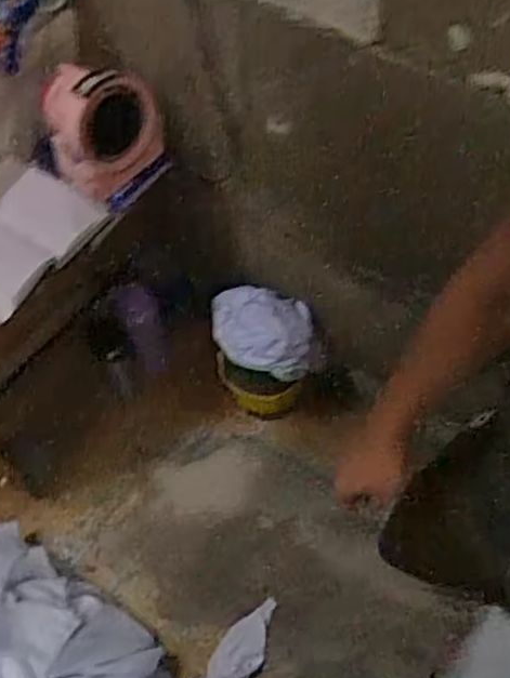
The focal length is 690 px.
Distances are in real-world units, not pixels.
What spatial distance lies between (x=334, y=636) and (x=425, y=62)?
3.314 ft

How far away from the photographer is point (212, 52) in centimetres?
101.9

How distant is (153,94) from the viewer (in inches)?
43.62

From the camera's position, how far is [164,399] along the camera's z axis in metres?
1.506

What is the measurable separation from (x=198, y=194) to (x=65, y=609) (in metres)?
0.778

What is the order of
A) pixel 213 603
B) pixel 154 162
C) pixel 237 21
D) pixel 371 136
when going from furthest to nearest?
pixel 213 603 > pixel 154 162 > pixel 371 136 > pixel 237 21

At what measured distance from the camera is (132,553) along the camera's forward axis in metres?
1.404

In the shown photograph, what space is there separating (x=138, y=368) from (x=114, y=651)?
0.562 metres

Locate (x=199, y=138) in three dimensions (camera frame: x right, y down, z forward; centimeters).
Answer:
(-9.6, -34.7, 119.7)

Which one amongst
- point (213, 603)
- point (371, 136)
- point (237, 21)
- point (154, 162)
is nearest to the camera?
point (237, 21)

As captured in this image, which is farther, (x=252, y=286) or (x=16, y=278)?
(x=252, y=286)

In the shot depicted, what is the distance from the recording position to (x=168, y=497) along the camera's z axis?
4.781 ft

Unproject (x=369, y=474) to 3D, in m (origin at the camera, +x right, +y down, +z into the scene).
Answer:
(0.239, 0.282, 1.421)

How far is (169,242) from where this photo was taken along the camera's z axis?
135.9 centimetres

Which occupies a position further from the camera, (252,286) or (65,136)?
(252,286)

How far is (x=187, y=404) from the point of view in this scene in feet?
4.960

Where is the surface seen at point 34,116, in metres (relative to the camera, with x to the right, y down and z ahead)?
(-0.365, -0.368, 1.145)

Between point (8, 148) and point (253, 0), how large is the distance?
1.611ft

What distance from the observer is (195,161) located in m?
1.232

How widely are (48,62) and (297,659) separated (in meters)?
1.127

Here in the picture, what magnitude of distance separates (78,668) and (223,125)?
3.047ft

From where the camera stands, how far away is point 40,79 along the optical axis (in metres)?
1.125
